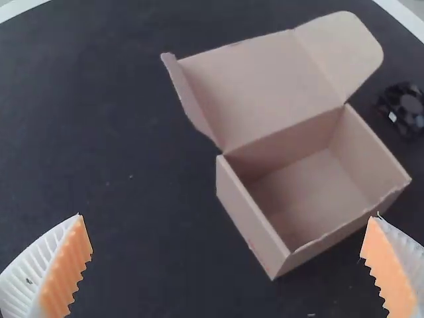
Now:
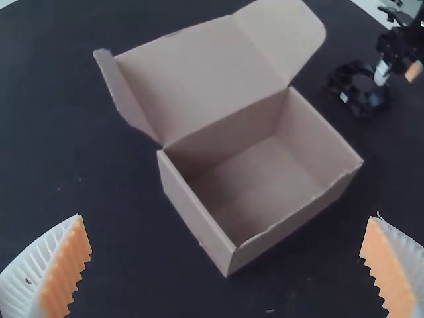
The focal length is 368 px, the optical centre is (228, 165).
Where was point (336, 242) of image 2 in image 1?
hidden
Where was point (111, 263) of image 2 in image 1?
[162, 261]
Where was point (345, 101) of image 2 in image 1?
[394, 120]
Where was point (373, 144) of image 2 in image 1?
[418, 163]
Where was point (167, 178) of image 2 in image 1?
[224, 182]
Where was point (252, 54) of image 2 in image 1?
[312, 69]
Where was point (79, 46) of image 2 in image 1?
[138, 47]
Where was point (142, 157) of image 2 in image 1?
[199, 160]
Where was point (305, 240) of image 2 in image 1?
[350, 251]
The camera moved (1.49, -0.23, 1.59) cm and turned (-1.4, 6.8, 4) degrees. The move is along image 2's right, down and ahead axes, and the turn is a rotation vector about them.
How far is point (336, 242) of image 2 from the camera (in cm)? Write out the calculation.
Match in image 1: hidden, so can't triangulate
Depth ≈ 41.3 cm
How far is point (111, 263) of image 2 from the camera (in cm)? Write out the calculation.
Match in image 1: (162, 261)
Lens distortion: too large to triangulate
Depth ≈ 37.5 cm
